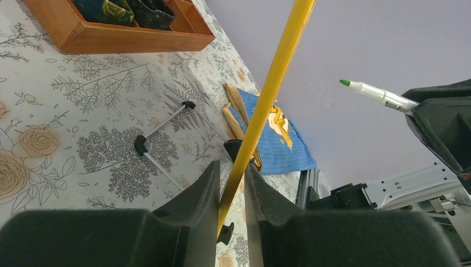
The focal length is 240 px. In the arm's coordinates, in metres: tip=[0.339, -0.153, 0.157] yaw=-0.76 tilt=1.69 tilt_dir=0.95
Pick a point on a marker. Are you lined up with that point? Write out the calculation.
Marker: pixel (396, 102)
Where the gripper would land if lowered vertically: (110, 240)
Gap right in the picture ≈ 0.060 m
Gap up in the picture ≈ 0.042 m
Picture right, in the arm's axes = (cos(yaw), sin(yaw)) = (cos(-0.76), sin(-0.76)) = (0.725, -0.689)
Picture up, in the arm's axes = (-sin(yaw), cos(yaw)) = (0.689, 0.725)
Move = gap right · picture right + gap up · picture up = 0.060 · (0.725, -0.689) + 0.042 · (0.689, 0.725) = (0.072, -0.011) m
Goal = tip + move = (0.339, -0.153) + (0.072, -0.011) = (0.411, -0.164) m
Distance to move = √(0.072² + (-0.011)²) = 0.073 m
Lined up (within 0.02 m)? 0.073 ≥ 0.02, so no
